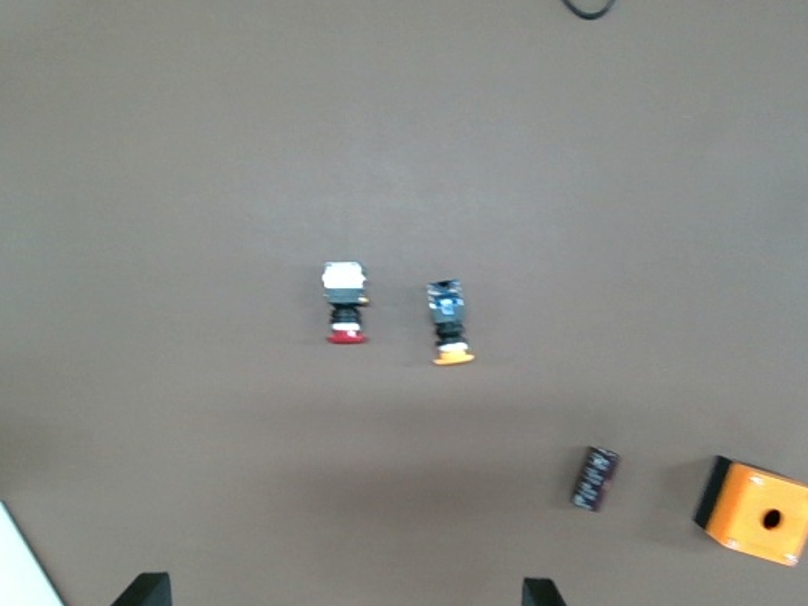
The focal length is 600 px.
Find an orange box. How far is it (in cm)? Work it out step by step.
Position in the image: (754, 510)
Edge pixels: (744, 551), (771, 474)
Size in pixels = √((771 - 744)² + (551 - 474)²) = 82 px
True size ≈ 7.9 cm
Distance from the camera = focal length × true size / size in pixels = 600 × 7.9 / 82 = 57.8 cm
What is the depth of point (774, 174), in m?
0.58
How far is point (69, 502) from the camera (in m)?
0.65
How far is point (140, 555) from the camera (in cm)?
65.4
